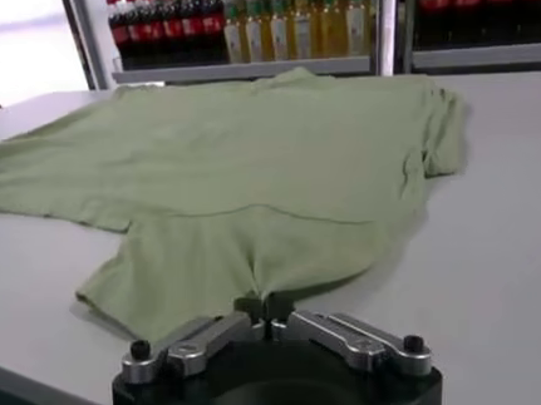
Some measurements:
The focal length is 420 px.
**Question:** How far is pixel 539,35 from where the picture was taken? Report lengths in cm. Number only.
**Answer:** 99.4

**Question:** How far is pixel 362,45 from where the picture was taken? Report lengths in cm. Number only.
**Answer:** 112.4

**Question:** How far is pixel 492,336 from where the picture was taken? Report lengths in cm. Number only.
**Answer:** 20.5

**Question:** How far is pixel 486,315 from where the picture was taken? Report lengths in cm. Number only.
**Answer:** 21.7

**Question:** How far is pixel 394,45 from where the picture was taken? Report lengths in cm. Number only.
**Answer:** 99.9

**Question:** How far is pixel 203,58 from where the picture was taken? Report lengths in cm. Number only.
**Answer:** 131.8

